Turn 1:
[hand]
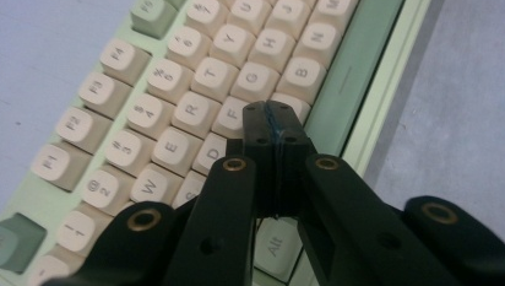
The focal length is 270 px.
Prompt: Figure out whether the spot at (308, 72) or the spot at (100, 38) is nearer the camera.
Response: the spot at (308, 72)

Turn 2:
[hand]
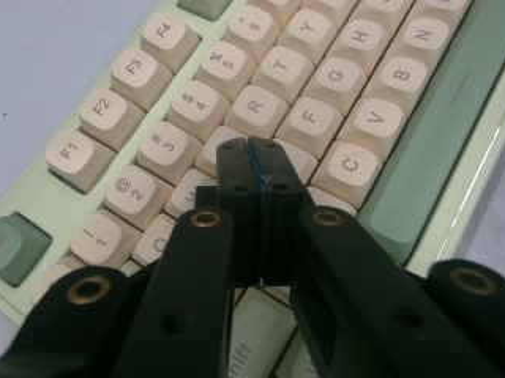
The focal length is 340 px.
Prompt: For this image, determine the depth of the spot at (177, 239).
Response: 0.069 meters

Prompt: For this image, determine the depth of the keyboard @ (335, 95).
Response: 0.119 meters

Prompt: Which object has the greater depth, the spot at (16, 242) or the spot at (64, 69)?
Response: the spot at (64, 69)

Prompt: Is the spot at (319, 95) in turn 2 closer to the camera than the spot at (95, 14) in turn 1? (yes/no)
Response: yes

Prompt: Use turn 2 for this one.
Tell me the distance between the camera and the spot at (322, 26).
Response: 0.128 meters

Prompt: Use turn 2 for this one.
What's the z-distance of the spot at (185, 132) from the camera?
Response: 0.115 meters

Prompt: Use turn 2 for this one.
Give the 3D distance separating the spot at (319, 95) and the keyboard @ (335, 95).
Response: 0.005 meters

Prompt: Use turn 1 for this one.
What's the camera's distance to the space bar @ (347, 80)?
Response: 0.110 meters

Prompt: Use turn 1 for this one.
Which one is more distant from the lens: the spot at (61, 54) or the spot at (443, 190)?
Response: the spot at (61, 54)

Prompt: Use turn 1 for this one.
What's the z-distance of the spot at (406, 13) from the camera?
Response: 0.122 meters

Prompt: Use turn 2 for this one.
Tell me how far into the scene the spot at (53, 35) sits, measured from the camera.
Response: 0.187 meters

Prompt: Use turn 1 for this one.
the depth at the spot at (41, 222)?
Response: 0.118 meters

